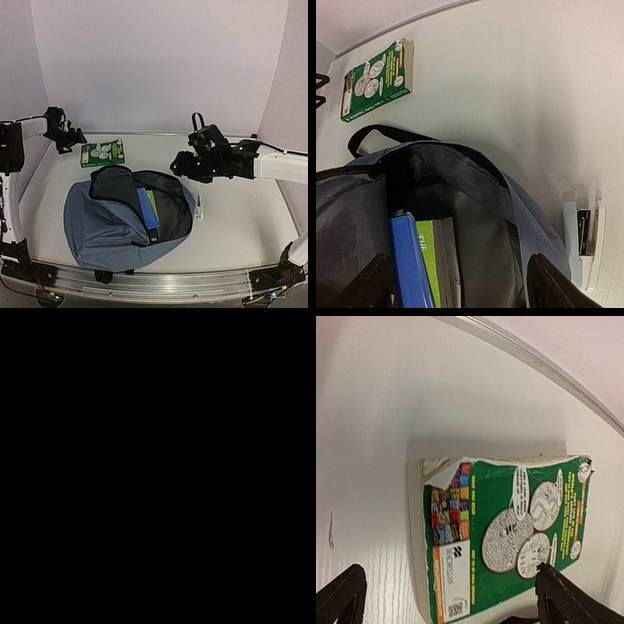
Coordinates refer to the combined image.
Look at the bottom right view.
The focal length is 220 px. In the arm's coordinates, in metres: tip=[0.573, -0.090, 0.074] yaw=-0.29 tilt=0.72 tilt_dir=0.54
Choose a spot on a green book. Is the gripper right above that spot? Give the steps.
Green book: pixel (505, 533)
Going straight down, the gripper lands at: (419, 551)
Gap right in the image ≈ 0.067 m
Gap up in the image ≈ 0.003 m
Image right, in the arm's axes = (cos(yaw), sin(yaw)) = (cos(-0.29), sin(-0.29)) = (0.958, -0.286)
Image up, in the arm's axes = (-sin(yaw), cos(yaw)) = (0.286, 0.958)
Move = gap right × image right + gap up × image up = 0.067 × (0.958, -0.286) + 0.003 × (0.286, 0.958) = (0.065, -0.016) m
Target = tip + move = (0.573, -0.090) + (0.065, -0.016) = (0.638, -0.106) m
Length of the move = √(0.065² + (-0.016)²) = 0.067 m
Lined up (within 0.02 m)? 0.067 ≥ 0.02, so no
